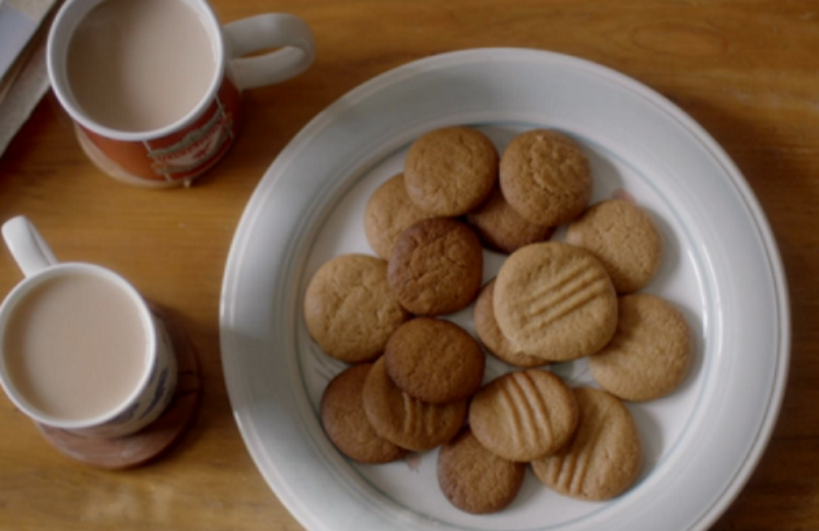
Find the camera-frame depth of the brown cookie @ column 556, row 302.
The brown cookie @ column 556, row 302 lies at roughly 21.4 in from the camera.
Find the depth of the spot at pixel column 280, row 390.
The spot at pixel column 280, row 390 lies at roughly 21.5 in from the camera.
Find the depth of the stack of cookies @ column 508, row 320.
The stack of cookies @ column 508, row 320 lies at roughly 21.2 in from the camera.
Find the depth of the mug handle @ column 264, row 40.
The mug handle @ column 264, row 40 lies at roughly 20.4 in from the camera.
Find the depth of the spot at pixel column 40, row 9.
The spot at pixel column 40, row 9 lies at roughly 22.6 in from the camera.
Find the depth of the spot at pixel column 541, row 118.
The spot at pixel column 541, row 118 lies at roughly 22.2 in from the camera.
